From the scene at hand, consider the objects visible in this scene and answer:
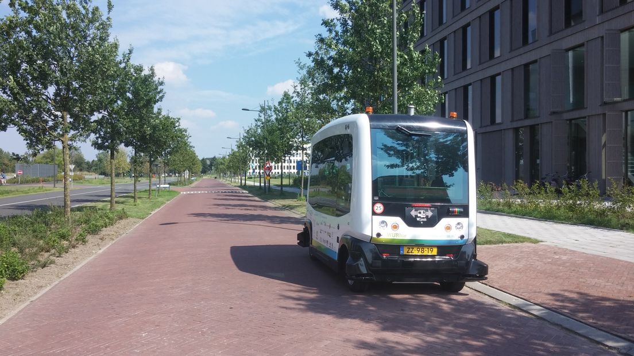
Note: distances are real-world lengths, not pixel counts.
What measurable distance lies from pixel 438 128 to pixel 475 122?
28666mm

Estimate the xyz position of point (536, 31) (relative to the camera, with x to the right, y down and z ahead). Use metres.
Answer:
(12.57, -8.40, 28.19)

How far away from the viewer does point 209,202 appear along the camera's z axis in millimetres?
28891

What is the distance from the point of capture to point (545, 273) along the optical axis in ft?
27.1

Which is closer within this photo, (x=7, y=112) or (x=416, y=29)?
(x=7, y=112)

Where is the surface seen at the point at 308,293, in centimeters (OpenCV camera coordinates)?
(-13, 164, 700)

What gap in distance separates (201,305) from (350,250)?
2120 mm

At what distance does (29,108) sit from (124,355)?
437 inches

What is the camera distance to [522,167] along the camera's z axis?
1180 inches

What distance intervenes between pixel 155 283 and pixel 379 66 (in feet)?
39.3

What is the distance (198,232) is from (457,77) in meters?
27.0

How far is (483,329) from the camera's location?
5.45m

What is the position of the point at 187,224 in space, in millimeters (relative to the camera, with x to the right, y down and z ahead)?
(-4294, 1552, 16328)

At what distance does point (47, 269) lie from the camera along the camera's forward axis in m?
8.71

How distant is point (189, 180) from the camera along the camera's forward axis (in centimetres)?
7756

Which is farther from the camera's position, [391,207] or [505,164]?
[505,164]

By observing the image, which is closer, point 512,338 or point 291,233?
point 512,338

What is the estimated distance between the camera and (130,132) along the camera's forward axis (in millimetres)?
19750

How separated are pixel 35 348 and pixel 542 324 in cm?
537

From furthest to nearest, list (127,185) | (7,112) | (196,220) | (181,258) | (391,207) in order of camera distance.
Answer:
1. (127,185)
2. (196,220)
3. (7,112)
4. (181,258)
5. (391,207)

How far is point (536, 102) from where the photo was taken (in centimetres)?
2858

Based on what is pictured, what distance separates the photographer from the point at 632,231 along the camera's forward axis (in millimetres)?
13016

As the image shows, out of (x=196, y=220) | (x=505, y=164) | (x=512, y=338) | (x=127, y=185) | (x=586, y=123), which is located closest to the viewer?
(x=512, y=338)
